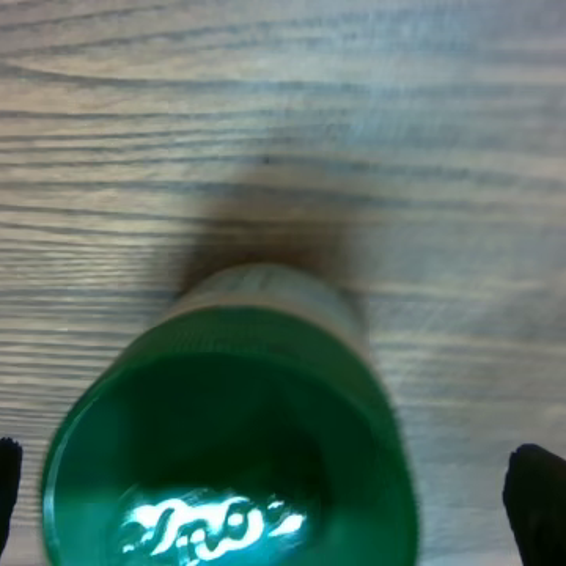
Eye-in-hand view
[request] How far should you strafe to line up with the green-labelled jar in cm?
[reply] 0.6 cm left
